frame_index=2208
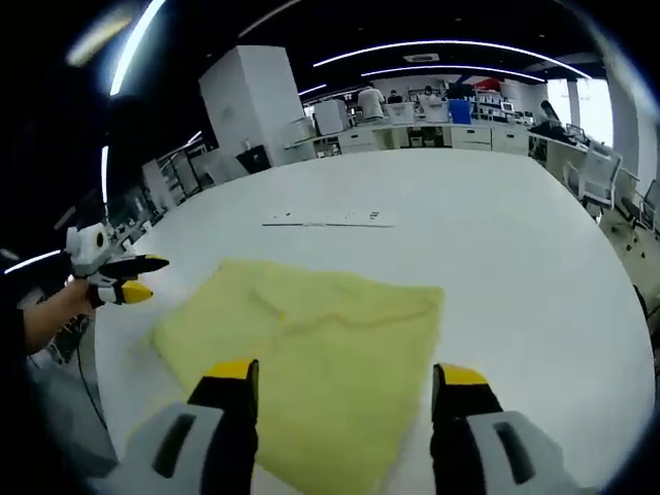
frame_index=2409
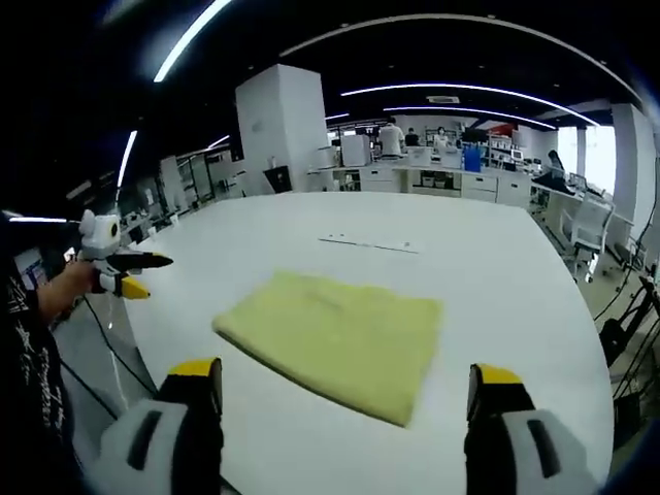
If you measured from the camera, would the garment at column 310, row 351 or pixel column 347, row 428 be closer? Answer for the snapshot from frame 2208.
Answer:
Pixel column 347, row 428.
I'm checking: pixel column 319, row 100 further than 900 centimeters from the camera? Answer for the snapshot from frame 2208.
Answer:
No.
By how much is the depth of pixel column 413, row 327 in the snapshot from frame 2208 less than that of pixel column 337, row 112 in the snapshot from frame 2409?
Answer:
478.1 centimeters.
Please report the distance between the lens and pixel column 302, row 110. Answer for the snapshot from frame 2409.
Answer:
215.7 centimeters.
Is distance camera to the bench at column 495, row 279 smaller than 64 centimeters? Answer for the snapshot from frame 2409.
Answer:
Yes.
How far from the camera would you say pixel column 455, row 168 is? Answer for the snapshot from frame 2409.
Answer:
183.0 centimeters.
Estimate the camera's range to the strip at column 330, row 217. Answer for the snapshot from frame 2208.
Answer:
40.7 centimeters.
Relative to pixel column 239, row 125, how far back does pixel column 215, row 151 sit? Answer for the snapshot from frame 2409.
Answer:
243.4 centimeters.
